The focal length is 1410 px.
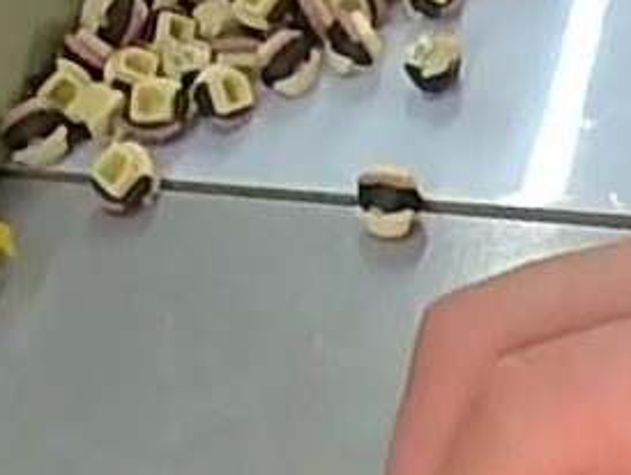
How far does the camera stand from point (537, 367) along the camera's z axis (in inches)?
6.54

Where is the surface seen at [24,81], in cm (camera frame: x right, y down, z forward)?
(-7.9, -4.2, 38.8)

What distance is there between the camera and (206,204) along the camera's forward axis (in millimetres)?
365

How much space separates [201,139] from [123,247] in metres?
0.037

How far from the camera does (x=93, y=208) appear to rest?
0.370m

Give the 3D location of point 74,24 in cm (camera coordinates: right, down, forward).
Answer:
(-6.7, -6.0, 39.7)

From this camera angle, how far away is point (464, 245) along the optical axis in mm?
337

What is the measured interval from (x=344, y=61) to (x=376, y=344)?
0.098 m

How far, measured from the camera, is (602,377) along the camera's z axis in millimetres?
161

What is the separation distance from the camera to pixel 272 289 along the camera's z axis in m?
0.340

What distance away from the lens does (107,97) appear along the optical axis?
380 millimetres

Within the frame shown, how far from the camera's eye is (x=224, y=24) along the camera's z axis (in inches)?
15.34

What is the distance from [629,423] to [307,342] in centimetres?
17.1

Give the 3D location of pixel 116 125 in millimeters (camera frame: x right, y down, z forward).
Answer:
(-52, -30, 378)

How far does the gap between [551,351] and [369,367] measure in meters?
0.150

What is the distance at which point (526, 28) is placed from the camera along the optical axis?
1.307 ft
